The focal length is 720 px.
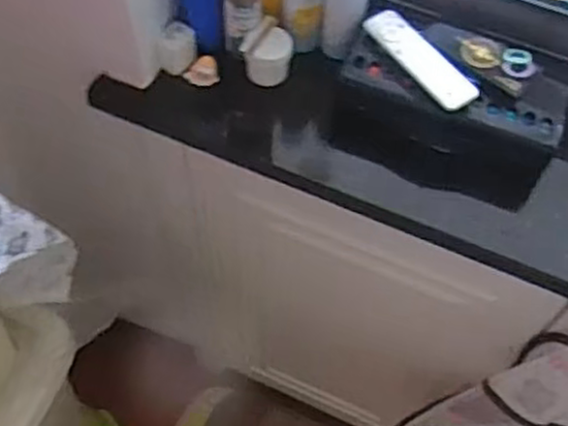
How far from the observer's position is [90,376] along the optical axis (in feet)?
4.583

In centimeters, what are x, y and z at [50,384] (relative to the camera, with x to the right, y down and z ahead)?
(-29.1, 21.4, 90.8)

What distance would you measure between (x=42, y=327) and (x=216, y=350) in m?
0.463

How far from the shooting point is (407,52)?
70.2cm

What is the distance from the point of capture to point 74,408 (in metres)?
1.150

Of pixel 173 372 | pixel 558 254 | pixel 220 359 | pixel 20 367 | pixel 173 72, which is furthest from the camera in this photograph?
pixel 173 372

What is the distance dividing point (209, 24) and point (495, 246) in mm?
366

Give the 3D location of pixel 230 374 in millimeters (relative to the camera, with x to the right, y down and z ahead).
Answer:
(-107, 321, 1450)

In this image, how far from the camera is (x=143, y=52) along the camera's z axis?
0.729 m

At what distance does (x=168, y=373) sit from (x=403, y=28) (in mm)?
955

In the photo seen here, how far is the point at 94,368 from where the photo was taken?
55.21 inches

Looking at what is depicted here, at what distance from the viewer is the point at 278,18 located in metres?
0.759

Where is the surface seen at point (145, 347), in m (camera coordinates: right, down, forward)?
(-0.273, 0.265, 1.439)

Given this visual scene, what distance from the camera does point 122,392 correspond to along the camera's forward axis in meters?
1.429

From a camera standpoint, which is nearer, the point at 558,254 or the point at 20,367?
the point at 558,254

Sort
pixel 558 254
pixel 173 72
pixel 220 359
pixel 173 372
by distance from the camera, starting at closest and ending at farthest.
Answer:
pixel 558 254 → pixel 173 72 → pixel 220 359 → pixel 173 372

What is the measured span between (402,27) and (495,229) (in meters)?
0.220

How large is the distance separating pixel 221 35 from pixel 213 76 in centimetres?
4.6

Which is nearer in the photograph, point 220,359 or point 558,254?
point 558,254

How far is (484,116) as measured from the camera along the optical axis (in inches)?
26.96

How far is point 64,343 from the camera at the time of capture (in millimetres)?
916

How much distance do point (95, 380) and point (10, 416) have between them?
544 millimetres
